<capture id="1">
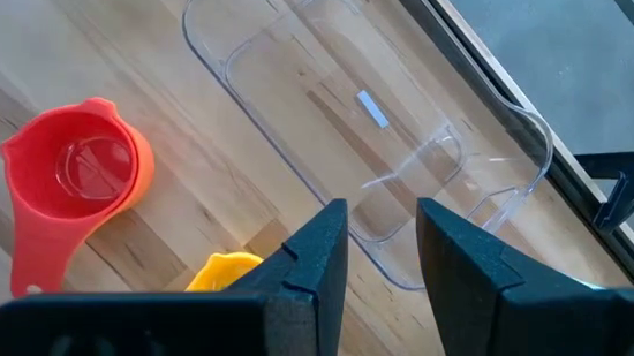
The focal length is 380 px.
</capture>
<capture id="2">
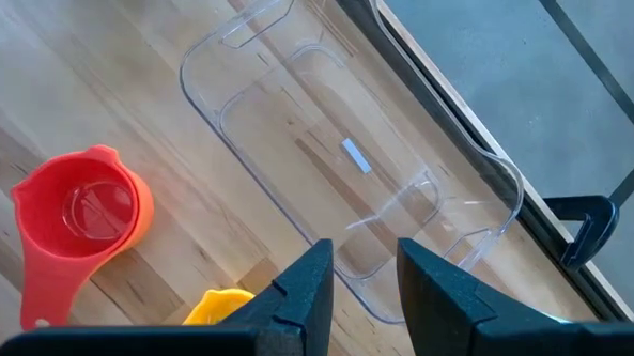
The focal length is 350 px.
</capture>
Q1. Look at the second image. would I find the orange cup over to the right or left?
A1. left

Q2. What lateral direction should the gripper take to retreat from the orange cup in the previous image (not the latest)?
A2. right

